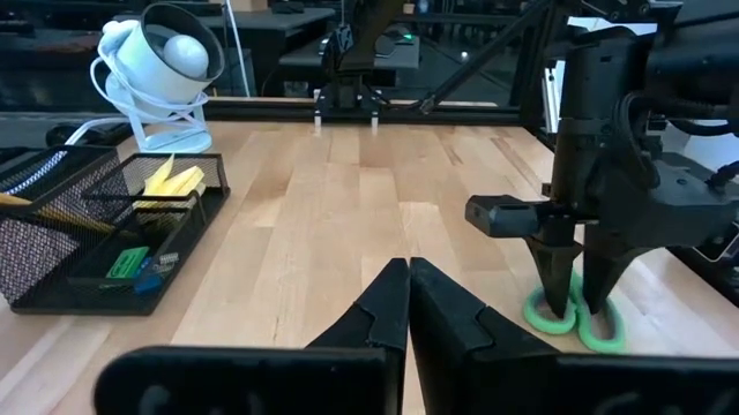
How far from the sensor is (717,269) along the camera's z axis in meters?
0.354

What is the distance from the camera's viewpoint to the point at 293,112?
72.4 centimetres

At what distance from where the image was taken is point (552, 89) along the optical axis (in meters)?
0.677

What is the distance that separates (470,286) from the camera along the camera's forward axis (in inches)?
13.45

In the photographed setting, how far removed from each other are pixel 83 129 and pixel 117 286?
265mm

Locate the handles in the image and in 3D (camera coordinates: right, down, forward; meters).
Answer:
(601, 334), at (0.181, 0.098, 0.294)

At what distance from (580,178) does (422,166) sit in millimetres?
322

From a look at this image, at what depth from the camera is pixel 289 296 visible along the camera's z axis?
322 millimetres

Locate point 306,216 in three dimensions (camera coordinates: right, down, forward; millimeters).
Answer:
(-77, 5, 433)

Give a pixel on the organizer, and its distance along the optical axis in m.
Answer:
[104, 231], 0.330 m

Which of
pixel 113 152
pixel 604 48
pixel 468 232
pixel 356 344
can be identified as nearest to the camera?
pixel 356 344

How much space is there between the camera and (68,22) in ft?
8.648

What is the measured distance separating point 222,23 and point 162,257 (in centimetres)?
82.3

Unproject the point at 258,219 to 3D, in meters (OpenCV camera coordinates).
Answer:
(-0.130, 0.009, 0.424)

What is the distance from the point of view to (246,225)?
0.412 m

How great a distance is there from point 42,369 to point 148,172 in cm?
23.9

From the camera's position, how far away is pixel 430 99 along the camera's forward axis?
718mm

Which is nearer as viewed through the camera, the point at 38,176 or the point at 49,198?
the point at 49,198

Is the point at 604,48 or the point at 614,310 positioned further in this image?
the point at 614,310
